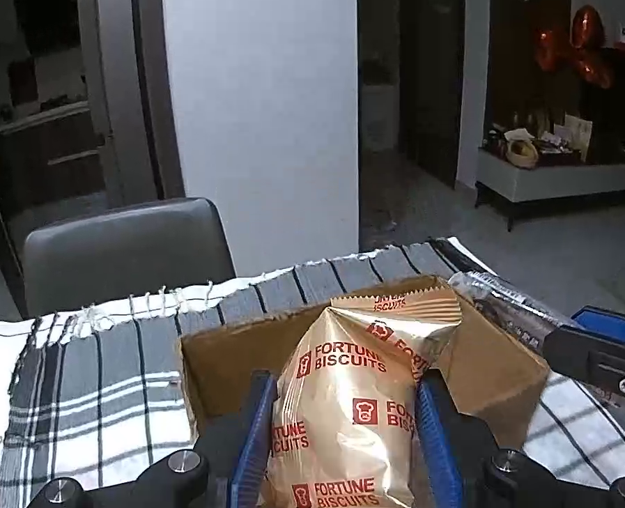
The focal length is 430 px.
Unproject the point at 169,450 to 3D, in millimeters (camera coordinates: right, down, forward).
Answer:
(-150, 199, 390)

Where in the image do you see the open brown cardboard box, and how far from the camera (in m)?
[497, 378], 0.316 m

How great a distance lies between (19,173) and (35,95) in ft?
2.31

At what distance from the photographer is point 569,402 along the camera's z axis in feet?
1.30

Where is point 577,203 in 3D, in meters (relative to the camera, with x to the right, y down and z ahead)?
(1.824, -0.373, 2.552)

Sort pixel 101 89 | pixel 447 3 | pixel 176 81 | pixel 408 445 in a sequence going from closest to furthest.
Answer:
pixel 408 445 → pixel 176 81 → pixel 101 89 → pixel 447 3

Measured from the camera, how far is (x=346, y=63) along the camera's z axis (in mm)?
1300

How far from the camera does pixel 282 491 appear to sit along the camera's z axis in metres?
0.09

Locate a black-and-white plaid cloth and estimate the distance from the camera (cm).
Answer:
(86,398), 45.1 cm

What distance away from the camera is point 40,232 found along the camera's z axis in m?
0.64

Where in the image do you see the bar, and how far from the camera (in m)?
(497, 301), 0.154 m

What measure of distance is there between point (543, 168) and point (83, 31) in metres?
2.33

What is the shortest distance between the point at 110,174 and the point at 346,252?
3.203 ft

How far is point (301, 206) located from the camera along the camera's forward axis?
1513 mm

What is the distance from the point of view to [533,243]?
7.165ft

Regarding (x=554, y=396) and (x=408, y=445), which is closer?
(x=408, y=445)

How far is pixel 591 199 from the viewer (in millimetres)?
2575

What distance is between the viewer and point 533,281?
6.119 feet

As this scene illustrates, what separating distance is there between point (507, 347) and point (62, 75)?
3.79 metres

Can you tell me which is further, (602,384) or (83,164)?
(83,164)
